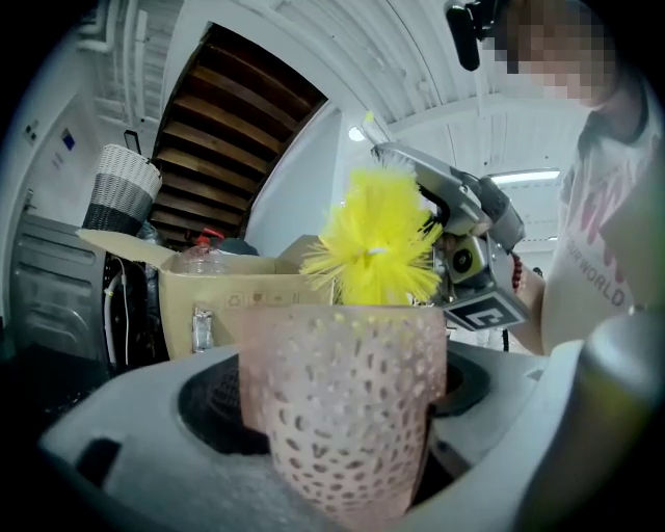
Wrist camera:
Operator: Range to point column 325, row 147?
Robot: The camera is 116.7 cm from point column 325, row 147.
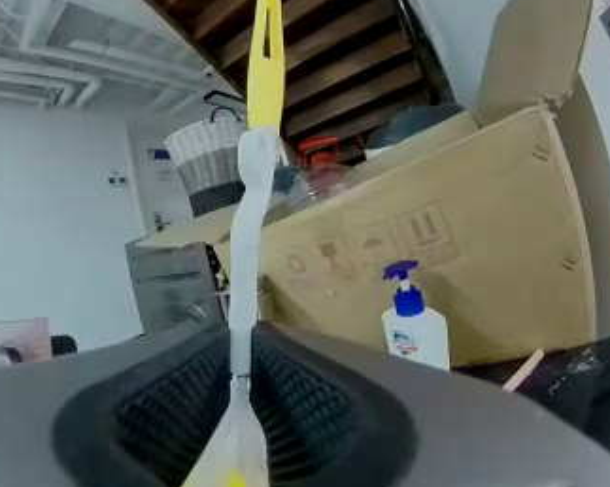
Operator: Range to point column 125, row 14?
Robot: The camera is 122.2 cm from point column 125, row 14.
